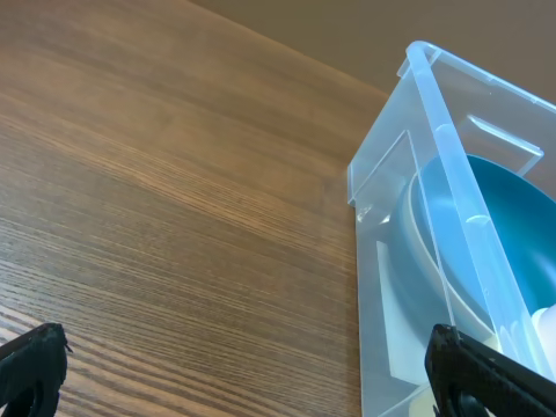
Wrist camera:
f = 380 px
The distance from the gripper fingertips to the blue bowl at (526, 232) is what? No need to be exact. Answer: 37 centimetres
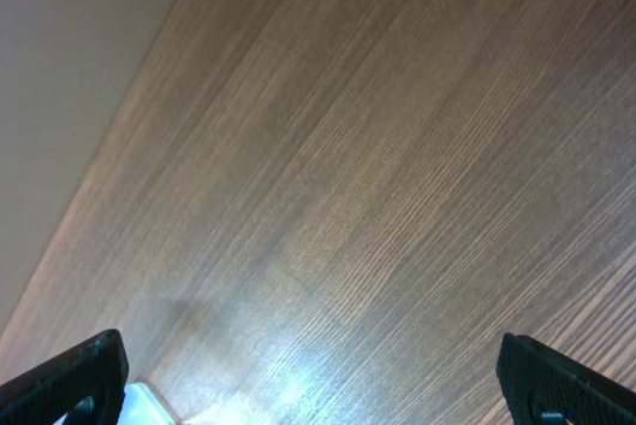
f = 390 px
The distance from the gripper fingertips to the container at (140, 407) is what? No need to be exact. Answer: 41 centimetres
